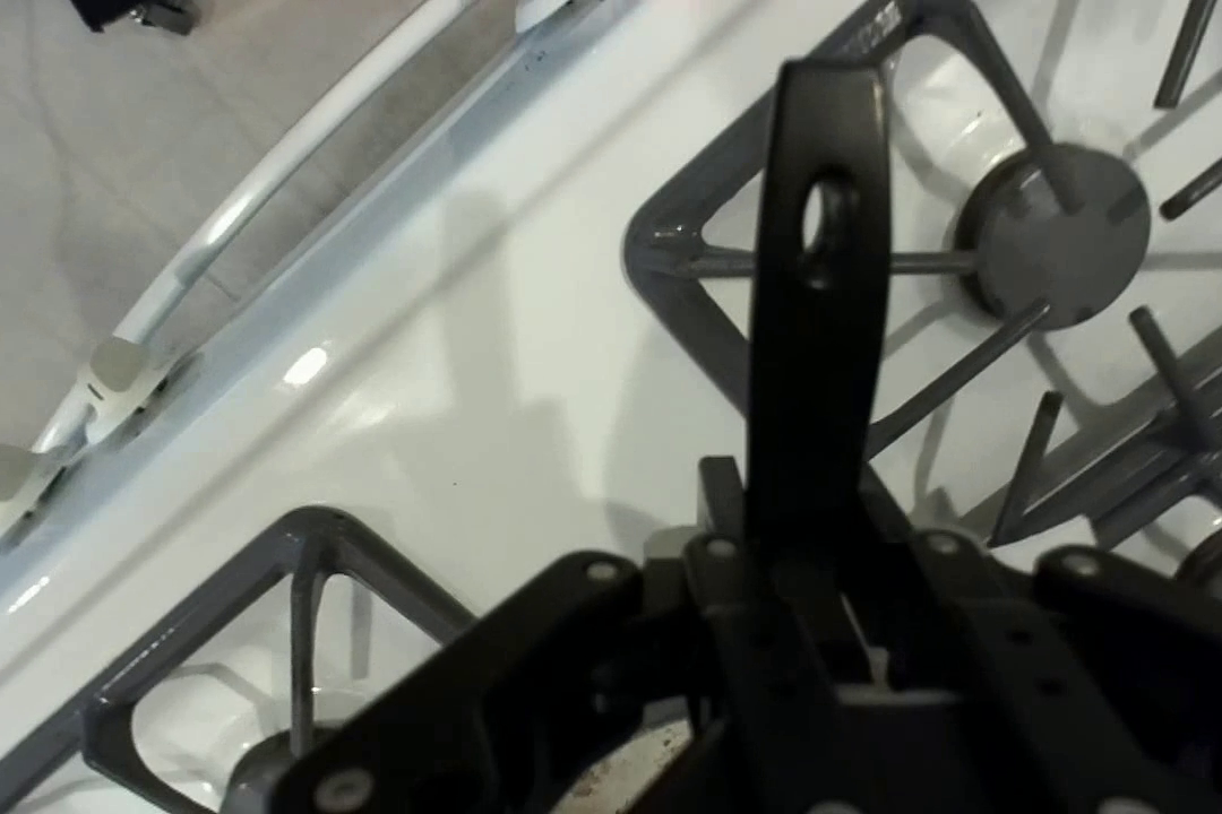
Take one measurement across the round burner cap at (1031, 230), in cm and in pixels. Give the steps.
Actual size ≈ 7.0 cm
Endpoints: (962, 213), (1143, 258)
Size in pixels = √((1143 - 962)² + (258 - 213)²) = 187 px
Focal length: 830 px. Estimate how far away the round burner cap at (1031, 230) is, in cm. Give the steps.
Distance = focal length · actual size / size in pixels = 830 · 7.0 / 187 = 31.1 cm
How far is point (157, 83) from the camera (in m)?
1.09
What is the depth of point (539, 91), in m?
0.28
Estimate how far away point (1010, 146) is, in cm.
31.5
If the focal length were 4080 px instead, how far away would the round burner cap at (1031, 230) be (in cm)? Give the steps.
Distance = focal length · actual size / size in pixels = 4080 · 7.0 / 187 = 152.7 cm
